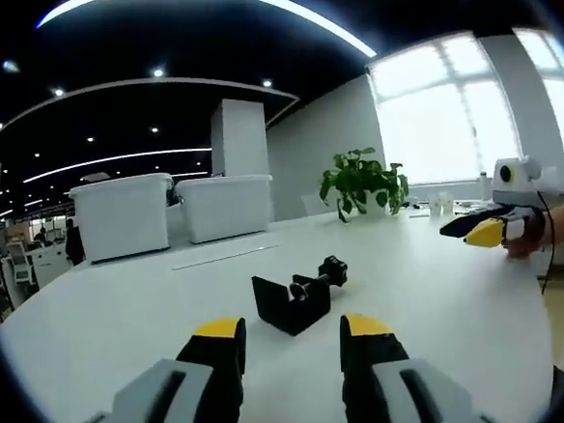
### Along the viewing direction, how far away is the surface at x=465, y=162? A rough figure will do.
1.42 metres.

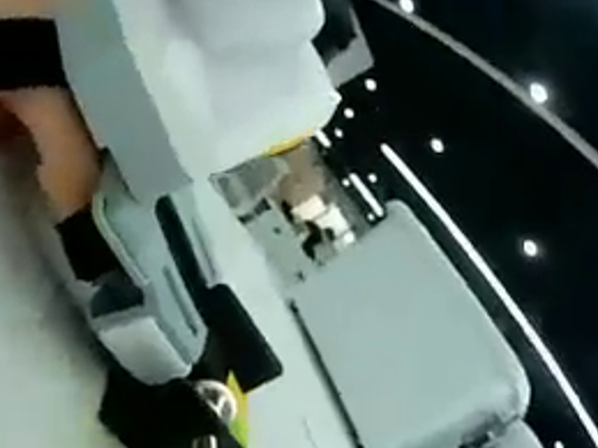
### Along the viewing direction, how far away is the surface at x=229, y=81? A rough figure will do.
0.13 metres.

